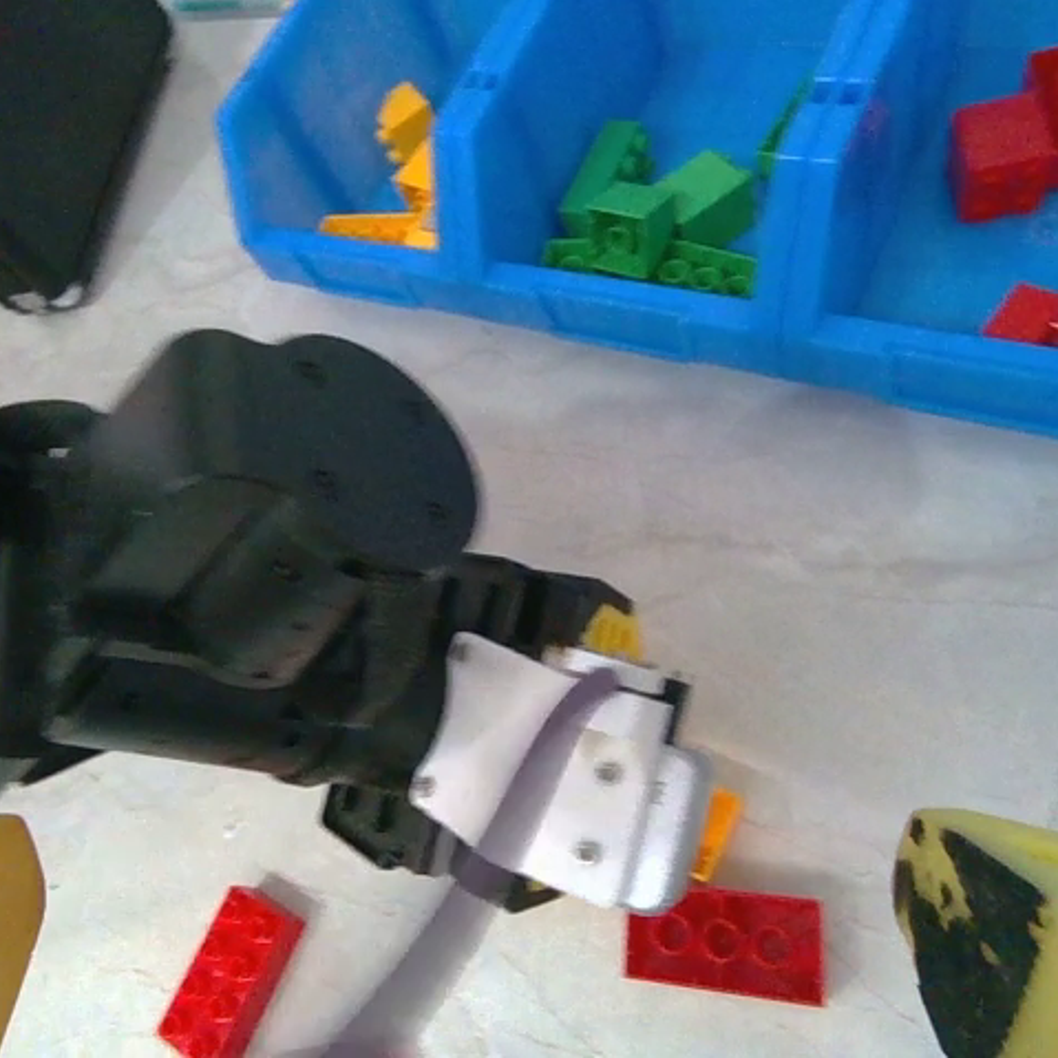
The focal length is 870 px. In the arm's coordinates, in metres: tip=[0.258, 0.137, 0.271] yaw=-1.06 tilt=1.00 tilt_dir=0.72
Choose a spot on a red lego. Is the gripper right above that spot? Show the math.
Red lego: pixel (754, 946)
Spot straight below the gripper: (693, 960)
Offset right in the image ≈ 0.019 m
Offset up in the image ≈ 0.004 m
Image right, in the arm's axes = (cos(yaw), sin(yaw)) = (cos(-1.06), sin(-1.06)) = (0.489, -0.872)
Image up, in the arm's axes = (-sin(yaw), cos(yaw)) = (0.872, 0.489)
Move = offset right × image right + offset up × image up = 0.019 × (0.489, -0.872) + 0.004 × (0.872, 0.489) = (0.013, -0.015) m
Goal = tip + move = (0.258, 0.137) + (0.013, -0.015) = (0.271, 0.122) m
Distance to move = √(0.013² + (-0.015)²) = 0.01985 m
Lined up (within 0.02 m)? 0.01985 < 0.02, so yes
